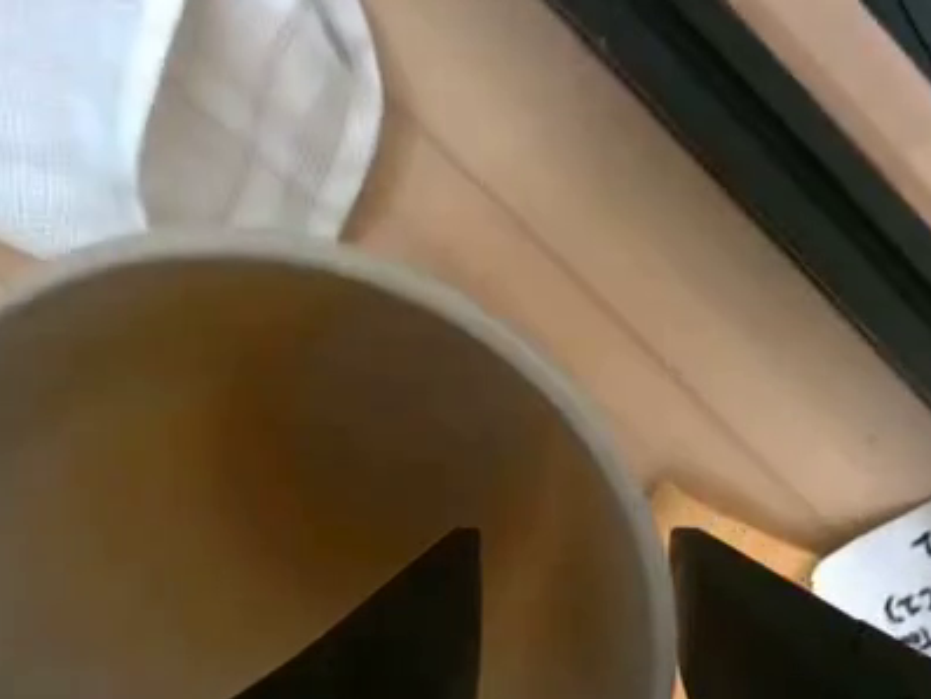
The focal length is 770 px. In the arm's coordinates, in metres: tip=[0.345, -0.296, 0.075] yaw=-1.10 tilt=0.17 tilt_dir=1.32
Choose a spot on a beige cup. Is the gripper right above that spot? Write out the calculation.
Beige cup: pixel (240, 540)
Where the gripper would land: (589, 559)
Error right in the image ≈ -0.068 m
Error up in the image ≈ -0.012 m, after correcting for the viewing angle (in raw pixels, the point is above the landing spot)
Image right, in the arm's axes = (cos(yaw), sin(yaw)) = (cos(-1.10), sin(-1.10)) = (0.454, -0.891)
Image up, in the arm's axes = (-sin(yaw), cos(yaw)) = (0.891, 0.454)
Move = error right · image right + error up · image up = -0.068 · (0.454, -0.891) + (-0.012) · (0.891, 0.454) = (-0.042, 0.055) m
Goal = tip + move = (0.345, -0.296) + (-0.042, 0.055) = (0.303, -0.241) m
Distance to move = √((-0.042)² + 0.055²) = 0.069 m
Lined up (within 0.02 m)? 0.069 ≥ 0.02, so no
